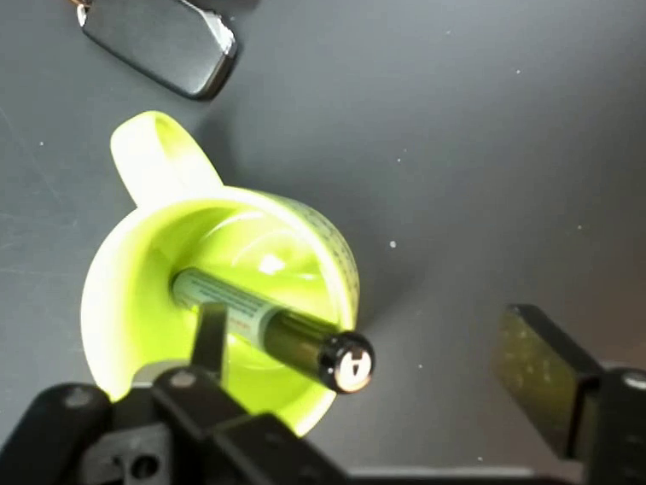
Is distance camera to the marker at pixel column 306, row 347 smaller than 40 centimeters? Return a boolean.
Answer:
true
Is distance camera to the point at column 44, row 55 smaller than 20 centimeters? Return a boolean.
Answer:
false
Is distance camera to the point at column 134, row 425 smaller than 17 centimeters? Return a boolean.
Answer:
true
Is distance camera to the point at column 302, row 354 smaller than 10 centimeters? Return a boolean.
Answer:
false
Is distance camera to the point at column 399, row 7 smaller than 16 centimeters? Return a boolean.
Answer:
false
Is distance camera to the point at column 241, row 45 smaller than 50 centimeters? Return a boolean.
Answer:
true
